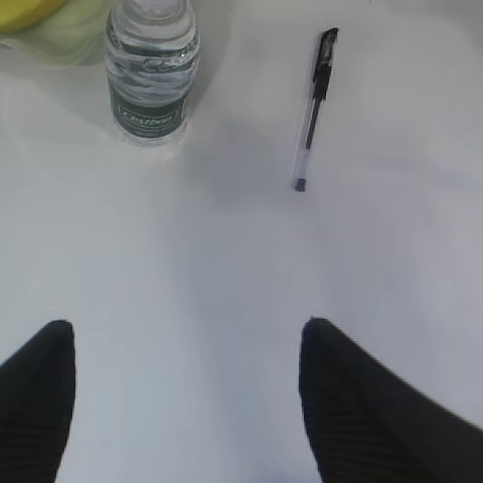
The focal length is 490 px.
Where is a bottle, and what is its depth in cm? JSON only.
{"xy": [153, 34], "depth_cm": 27.0}
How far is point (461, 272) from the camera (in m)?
0.40
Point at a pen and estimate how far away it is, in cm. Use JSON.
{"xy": [327, 40], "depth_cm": 42.7}
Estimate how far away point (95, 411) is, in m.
0.35
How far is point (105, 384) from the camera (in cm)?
35.5
